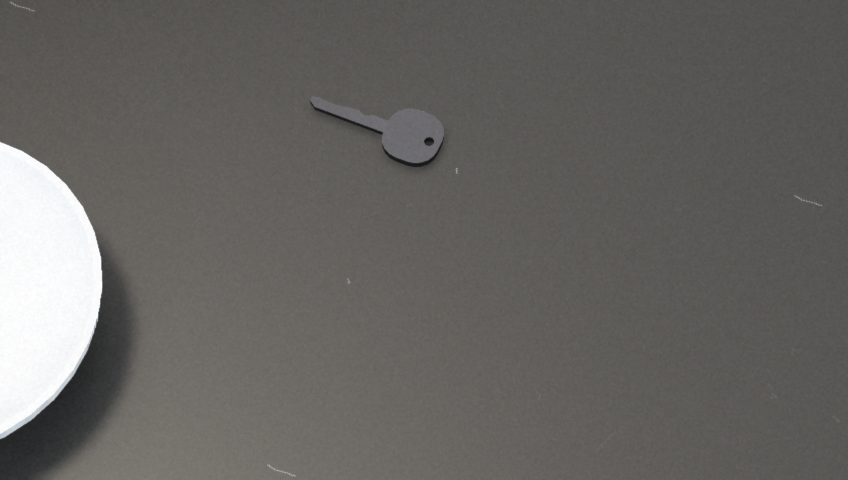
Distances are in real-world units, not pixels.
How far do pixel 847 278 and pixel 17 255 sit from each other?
325 mm

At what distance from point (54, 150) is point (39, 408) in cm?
13.2

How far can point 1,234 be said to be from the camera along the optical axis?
3.209ft

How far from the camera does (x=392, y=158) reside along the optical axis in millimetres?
998

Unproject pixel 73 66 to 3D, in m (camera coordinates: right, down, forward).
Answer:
(-0.144, -0.071, 1.021)

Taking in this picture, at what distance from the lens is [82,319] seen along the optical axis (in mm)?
946

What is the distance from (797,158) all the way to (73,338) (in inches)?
11.63

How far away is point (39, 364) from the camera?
0.952 metres

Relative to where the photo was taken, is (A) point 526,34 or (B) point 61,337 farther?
(A) point 526,34

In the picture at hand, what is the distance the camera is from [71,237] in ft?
3.151

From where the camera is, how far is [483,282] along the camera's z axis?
974 mm

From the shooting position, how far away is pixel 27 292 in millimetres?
971

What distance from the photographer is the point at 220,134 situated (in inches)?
39.58

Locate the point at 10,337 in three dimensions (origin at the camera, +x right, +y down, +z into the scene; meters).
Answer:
(-0.160, 0.038, 0.962)

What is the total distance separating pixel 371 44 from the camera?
1023mm

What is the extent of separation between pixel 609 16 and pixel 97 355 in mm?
253

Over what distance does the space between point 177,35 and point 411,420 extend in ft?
0.647

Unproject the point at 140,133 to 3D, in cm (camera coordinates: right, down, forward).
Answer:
(-11.5, -4.3, 100.6)

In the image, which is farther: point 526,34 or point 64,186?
point 526,34

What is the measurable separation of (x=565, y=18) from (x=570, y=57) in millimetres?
19
